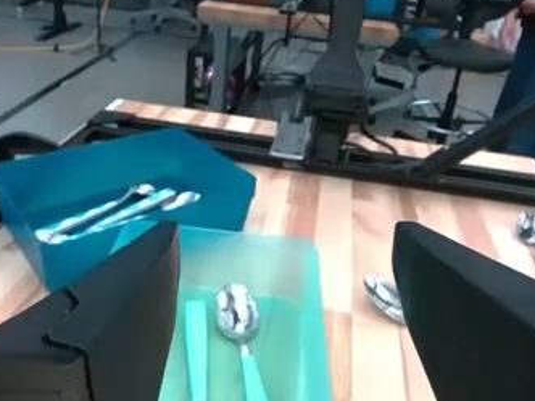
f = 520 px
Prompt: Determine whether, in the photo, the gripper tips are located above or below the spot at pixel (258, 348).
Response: above

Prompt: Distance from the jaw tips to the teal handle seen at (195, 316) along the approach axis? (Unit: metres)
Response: 0.298 metres

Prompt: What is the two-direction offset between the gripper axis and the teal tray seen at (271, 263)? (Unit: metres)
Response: right 0.020 metres, down 0.214 metres

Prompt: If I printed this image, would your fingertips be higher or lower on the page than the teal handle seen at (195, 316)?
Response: higher

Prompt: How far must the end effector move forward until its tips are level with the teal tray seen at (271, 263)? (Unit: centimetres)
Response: 34.0 centimetres

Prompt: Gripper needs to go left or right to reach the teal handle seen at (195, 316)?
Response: left

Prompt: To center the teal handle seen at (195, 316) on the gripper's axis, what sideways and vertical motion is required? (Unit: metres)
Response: left 0.051 metres, down 0.244 metres

